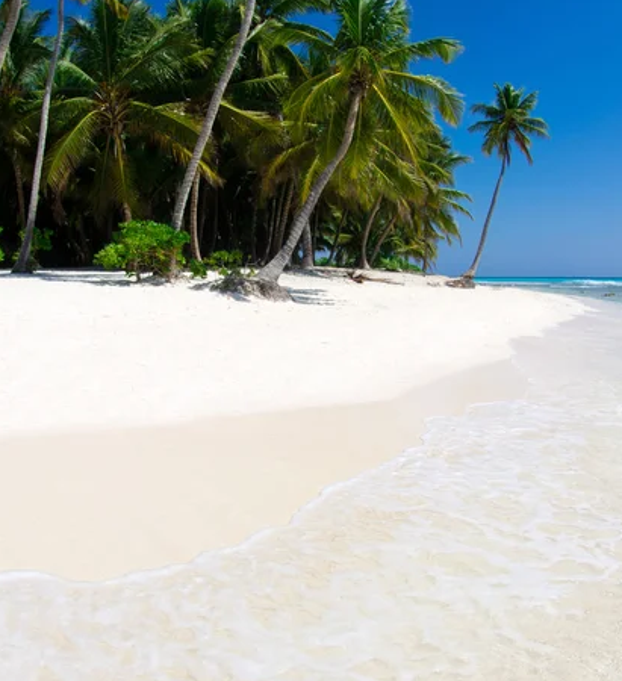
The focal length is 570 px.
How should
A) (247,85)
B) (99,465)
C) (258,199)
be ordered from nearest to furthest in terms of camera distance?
(99,465), (247,85), (258,199)

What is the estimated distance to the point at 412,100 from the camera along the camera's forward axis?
1472cm

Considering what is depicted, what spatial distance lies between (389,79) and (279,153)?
7283mm

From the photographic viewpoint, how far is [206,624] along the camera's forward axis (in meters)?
2.54

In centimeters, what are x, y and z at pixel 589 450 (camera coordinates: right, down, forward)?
(240, 95, 505)

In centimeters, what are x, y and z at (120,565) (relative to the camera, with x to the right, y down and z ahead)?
(-100, 118, 297)

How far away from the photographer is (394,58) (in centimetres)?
1558

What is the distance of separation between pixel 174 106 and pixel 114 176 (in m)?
3.05

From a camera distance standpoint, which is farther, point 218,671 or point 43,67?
point 43,67

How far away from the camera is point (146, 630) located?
8.14ft

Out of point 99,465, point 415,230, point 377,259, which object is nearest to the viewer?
point 99,465

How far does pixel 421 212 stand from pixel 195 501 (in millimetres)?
30781

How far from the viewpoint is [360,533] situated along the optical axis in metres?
3.42

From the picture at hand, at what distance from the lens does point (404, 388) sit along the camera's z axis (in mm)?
7198

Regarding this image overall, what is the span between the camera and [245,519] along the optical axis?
139 inches

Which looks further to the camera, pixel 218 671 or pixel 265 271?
pixel 265 271

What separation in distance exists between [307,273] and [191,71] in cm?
855

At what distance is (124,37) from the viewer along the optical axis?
18.4 metres

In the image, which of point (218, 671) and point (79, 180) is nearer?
point (218, 671)

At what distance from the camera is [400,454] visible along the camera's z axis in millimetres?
4821

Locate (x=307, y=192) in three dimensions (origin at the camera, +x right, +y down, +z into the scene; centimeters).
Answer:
(-10, -445, 1730)

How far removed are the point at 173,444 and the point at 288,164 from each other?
57.7ft

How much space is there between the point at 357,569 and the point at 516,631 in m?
0.82
